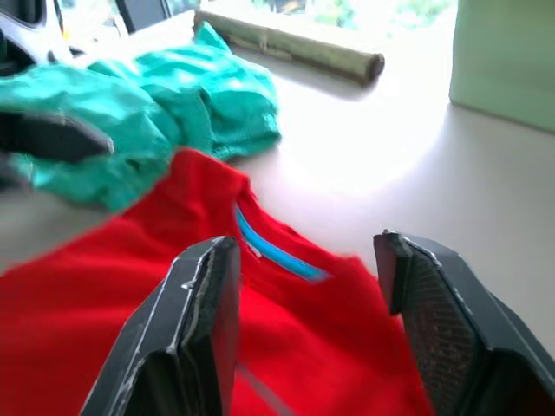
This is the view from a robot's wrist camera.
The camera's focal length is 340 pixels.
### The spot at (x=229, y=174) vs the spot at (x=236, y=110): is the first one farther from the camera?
No

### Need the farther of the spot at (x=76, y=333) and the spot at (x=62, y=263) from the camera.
The spot at (x=62, y=263)

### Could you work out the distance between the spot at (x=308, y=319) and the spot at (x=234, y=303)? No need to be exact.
4in

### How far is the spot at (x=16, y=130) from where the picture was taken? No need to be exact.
7in

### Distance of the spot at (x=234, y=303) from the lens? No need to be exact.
3in

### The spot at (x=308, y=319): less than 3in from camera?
No

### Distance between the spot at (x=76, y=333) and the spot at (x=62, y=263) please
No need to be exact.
2in

